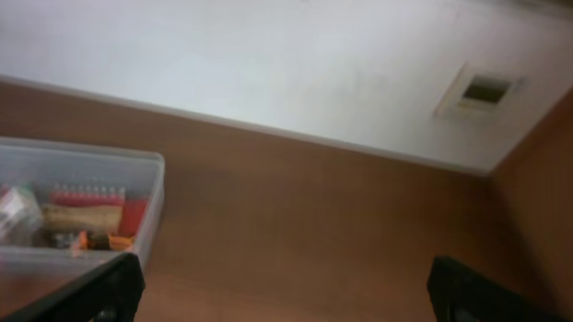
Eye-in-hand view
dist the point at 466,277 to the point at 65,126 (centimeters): 77.2
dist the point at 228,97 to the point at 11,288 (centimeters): 50.0
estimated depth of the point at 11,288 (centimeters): 41.0
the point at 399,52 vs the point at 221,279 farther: point at 399,52
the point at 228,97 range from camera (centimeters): 69.6
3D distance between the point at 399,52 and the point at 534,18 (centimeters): 22.6
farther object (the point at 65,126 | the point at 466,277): point at 65,126
